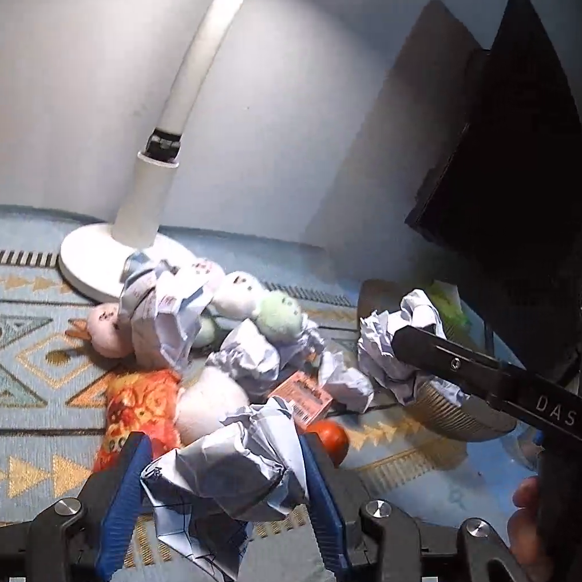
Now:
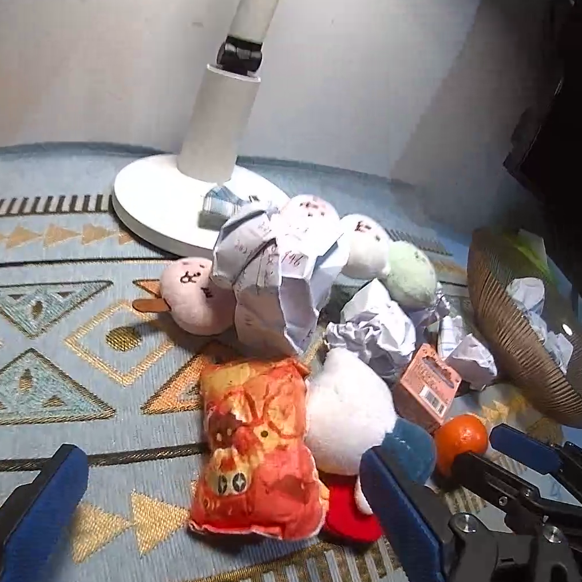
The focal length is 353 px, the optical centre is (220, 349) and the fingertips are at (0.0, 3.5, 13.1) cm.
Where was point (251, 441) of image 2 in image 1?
[132, 417]
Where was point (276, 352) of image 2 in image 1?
[159, 367]
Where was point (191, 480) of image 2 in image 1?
[95, 451]
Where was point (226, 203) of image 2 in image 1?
[139, 264]
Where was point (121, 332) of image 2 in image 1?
[56, 354]
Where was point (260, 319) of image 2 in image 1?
[147, 343]
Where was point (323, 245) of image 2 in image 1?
[189, 291]
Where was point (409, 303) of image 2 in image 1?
[275, 336]
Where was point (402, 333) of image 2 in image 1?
[260, 356]
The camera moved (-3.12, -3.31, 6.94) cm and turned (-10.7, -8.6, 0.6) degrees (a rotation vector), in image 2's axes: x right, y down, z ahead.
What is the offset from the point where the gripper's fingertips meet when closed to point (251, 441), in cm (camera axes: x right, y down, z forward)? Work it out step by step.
In image 1: (132, 417)
Lens distortion: small
Corrected for the turn = (132, 417) rotated by (10.7, 8.6, -0.6) degrees = (188, 350)
Disparity in y = 350 − 441 = -91 px
Pixels from centre = 350 − 349 = 1 px
Depth = (focal length × move down − pixels from centre × move ahead) ÷ disparity = (353 × (-3.31) − 1 × 6.94) ÷ (-91) = (-1168.43 − 6.94) ÷ (-91) = -1175.37 ÷ (-91) = 12.9 cm
Right of the camera = (x − centre x) × depth ÷ focal length = (251 − 220) × 12.9 ÷ 353 = 1.1 cm
Down from the camera = (y − centre y) × depth ÷ focal length = (441 − 349) × 12.9 ÷ 353 = 3.4 cm
From the fingertips = (right, down, depth) − fingertips = (1.1, 3.4, 12.9) − (0.0, 3.5, 13.1) = (1.1, -0.1, -0.2) cm
Would closing now pinch that exact spot? yes
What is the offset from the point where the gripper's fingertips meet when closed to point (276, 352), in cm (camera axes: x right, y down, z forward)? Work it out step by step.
In image 1: (159, 367)
Lens distortion: small
Corrected for the turn = (159, 367) rotated by (10.7, 8.6, -0.6) degrees = (212, 301)
Disparity in x = 212 − 276 = -64 px
Pixels from centre = 212 − 220 = -8 px
Depth = (focal length × move right − pixels from centre × move ahead) ÷ disparity = (353 × (-3.12) − (-8) × 6.94) ÷ (-64) = (-1101.36 − (-55.52)) ÷ (-64) = -1045.84 ÷ (-64) = 16.3 cm
Right of the camera = (x − centre x) × depth ÷ focal length = (276 − 220) × 16.3 ÷ 353 = 2.6 cm
Down from the camera = (y − centre y) × depth ÷ focal length = (352 − 349) × 16.3 ÷ 353 = 0.1 cm
From the fingertips = (right, down, depth) − fingertips = (2.6, 0.1, 16.3) − (0.0, 3.5, 13.1) = (2.6, -3.4, 3.2) cm
Would closing now pinch that exact spot? no
